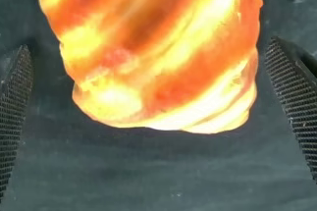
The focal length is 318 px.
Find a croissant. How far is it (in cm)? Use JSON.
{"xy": [144, 15], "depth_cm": 9.9}
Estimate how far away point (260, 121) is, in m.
0.22
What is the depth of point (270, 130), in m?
0.23
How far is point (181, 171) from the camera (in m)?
0.26
